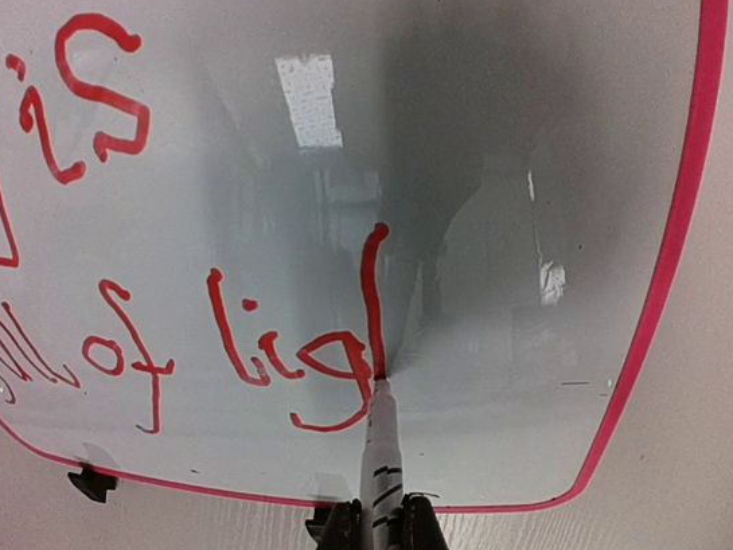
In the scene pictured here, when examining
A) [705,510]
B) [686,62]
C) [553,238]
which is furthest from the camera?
[705,510]

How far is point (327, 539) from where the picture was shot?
0.245 feet

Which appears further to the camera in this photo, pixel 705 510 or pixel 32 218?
pixel 705 510

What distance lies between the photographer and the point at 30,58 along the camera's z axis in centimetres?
8.6

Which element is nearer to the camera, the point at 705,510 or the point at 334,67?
the point at 334,67

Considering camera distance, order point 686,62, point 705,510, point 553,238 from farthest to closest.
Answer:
point 705,510 > point 553,238 > point 686,62

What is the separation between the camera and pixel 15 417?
0.22 meters

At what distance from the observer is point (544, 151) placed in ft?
0.29

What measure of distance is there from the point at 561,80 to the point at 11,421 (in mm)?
334

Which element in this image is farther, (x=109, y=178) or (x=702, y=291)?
(x=702, y=291)

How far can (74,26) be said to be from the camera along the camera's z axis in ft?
0.27

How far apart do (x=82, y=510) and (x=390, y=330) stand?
0.30 metres

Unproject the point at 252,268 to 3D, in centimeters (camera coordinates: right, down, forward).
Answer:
(-3.0, -0.2, 12.1)

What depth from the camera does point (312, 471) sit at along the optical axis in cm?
18.9

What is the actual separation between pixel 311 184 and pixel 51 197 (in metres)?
0.08

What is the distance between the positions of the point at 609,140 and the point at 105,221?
12.9 cm

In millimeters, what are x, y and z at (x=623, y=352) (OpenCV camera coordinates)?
(77, 23, 123)

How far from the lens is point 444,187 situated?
9.9 cm

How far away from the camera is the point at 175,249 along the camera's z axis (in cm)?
12.0

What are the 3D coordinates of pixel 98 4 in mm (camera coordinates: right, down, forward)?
(-59, -59, 78)

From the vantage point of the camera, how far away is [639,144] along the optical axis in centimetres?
8.4

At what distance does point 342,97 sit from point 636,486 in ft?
0.78

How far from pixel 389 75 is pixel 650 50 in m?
0.05
